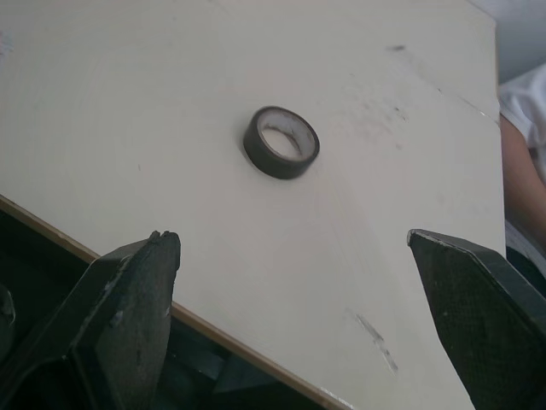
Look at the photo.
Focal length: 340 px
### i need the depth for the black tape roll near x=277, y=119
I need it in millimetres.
237 millimetres

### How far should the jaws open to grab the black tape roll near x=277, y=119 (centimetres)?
4.8 centimetres

